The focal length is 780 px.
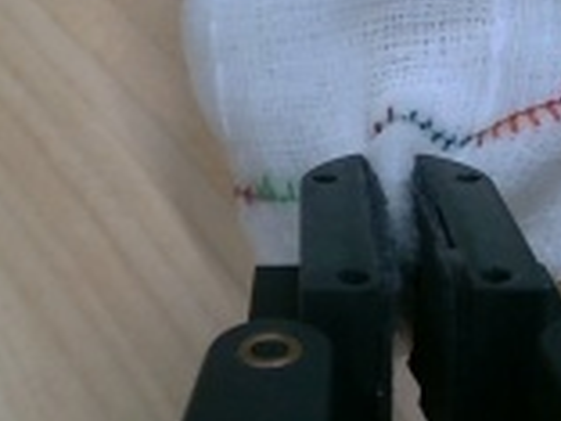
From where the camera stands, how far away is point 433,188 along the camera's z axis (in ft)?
0.289

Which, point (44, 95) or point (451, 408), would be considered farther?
point (44, 95)

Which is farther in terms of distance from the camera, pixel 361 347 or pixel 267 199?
pixel 267 199

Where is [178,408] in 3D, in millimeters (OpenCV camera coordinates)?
(-15, 29, 116)

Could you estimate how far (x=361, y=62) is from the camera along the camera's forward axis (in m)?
0.098

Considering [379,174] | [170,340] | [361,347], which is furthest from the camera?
[170,340]

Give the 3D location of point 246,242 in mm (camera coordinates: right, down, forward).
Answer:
(-5, 5, 128)

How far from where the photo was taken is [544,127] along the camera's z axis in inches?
3.81

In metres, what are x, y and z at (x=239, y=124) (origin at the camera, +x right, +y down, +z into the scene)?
(-0.005, -0.011, 0.100)

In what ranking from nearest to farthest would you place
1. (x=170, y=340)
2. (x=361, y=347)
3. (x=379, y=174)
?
(x=361, y=347)
(x=379, y=174)
(x=170, y=340)

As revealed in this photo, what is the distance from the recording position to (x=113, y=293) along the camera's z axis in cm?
12.3

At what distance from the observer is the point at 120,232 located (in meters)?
0.127

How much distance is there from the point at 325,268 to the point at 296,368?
1.3 cm

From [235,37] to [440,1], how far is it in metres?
0.026

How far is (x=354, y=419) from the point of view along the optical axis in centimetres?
7.4

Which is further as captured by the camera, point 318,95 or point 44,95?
point 44,95

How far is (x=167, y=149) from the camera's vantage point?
0.135m

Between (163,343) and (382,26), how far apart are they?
0.189ft

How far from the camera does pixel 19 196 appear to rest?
128mm

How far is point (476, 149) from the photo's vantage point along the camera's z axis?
97 millimetres

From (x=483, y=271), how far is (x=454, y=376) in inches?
0.40

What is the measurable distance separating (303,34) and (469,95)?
22 millimetres

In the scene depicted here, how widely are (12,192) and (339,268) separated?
0.073m
